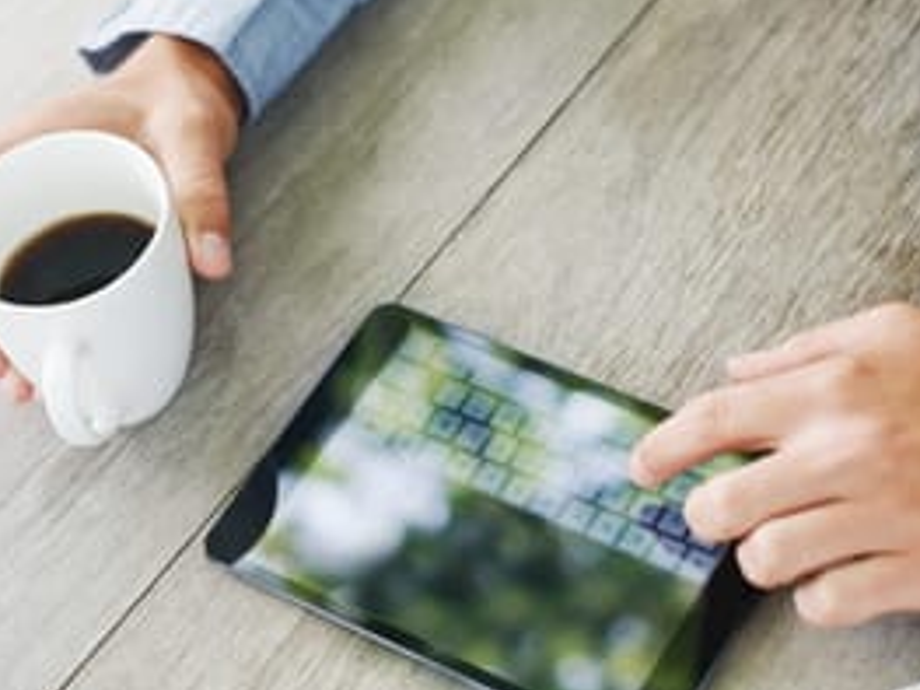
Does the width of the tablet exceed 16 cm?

no

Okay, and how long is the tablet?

about 17.2 cm

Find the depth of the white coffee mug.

about 114.3 cm

